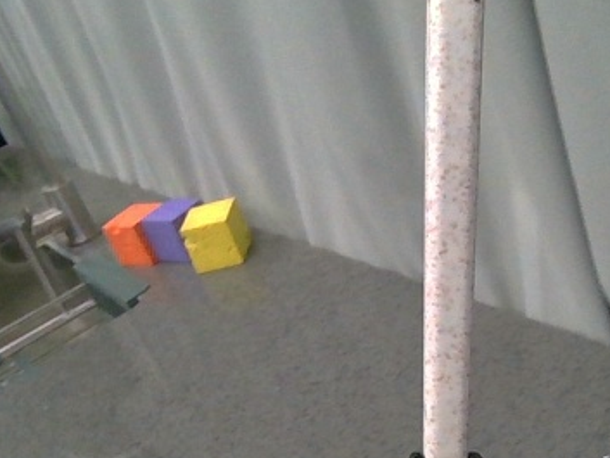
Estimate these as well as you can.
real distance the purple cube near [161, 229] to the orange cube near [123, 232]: 6.1 cm.
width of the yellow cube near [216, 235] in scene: 7.4 cm.
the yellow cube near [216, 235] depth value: 77.0 cm.
